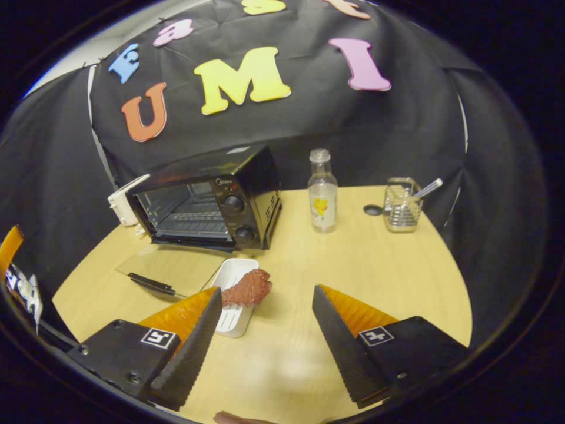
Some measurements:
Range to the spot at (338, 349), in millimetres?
The depth is 76 millimetres.

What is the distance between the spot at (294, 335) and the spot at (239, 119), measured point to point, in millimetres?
~725 millimetres

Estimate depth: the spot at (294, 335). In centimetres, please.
The spot at (294, 335) sits about 21.6 centimetres away.

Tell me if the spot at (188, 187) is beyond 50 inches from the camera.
no

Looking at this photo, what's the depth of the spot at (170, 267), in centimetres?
It's about 37.4 centimetres away.

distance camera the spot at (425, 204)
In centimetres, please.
That's 65.7 centimetres.

